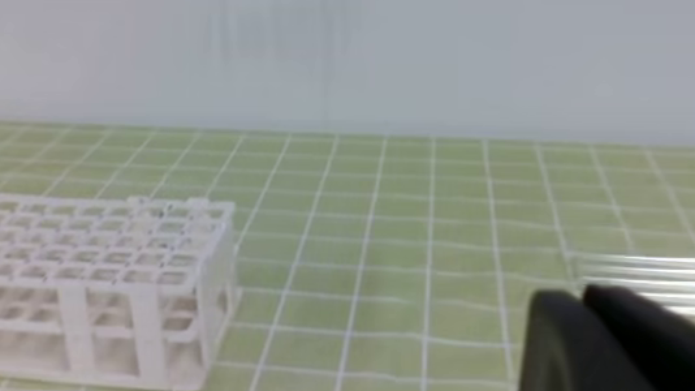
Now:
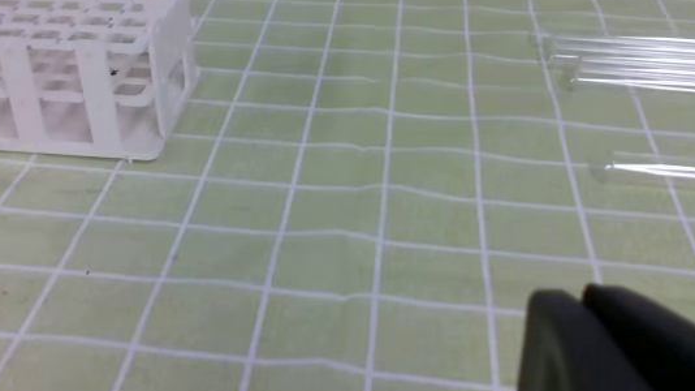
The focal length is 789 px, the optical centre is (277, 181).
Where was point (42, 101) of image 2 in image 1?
[95, 336]
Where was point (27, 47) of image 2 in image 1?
[86, 289]
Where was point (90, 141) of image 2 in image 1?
[137, 374]
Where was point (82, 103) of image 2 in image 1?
[132, 339]
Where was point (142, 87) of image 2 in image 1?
[188, 321]
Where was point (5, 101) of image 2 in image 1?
[60, 335]
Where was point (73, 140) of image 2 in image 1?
[120, 371]
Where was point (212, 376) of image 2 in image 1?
out of view
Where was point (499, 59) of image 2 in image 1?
[528, 279]
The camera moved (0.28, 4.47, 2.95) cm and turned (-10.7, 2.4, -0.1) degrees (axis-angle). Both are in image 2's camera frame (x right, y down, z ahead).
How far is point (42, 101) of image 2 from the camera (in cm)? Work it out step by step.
Same point in image 1: (95, 336)
Lens distortion: small
With the camera's turn undone = (95, 336) rotated by (10.7, -2.4, 0.1) degrees = (63, 187)
Disparity in y = 187 - 101 = 86 px
Pixels from centre = 187 - 181 = 6 px
Depth = (focal length * move down - pixels from centre * move ahead) / disparity = (789 * 4.47 - 6 * 2.95) / 86 = (3526.83 - 17.7) / 86 = 3509.13 / 86 = 40.8 cm
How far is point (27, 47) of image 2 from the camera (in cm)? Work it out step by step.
Same point in image 1: (86, 289)
Lens distortion: small
With the camera's turn undone = (86, 289) rotated by (10.7, -2.4, 0.1) degrees = (52, 141)
Disparity in y = 141 - 47 = 94 px
Pixels from centre = 141 - 181 = -40 px
Depth = (focal length * move down - pixels from centre * move ahead) / disparity = (789 * 4.47 - (-40) * 2.95) / 94 = (3526.83 - (-118)) / 94 = 3644.83 / 94 = 38.8 cm
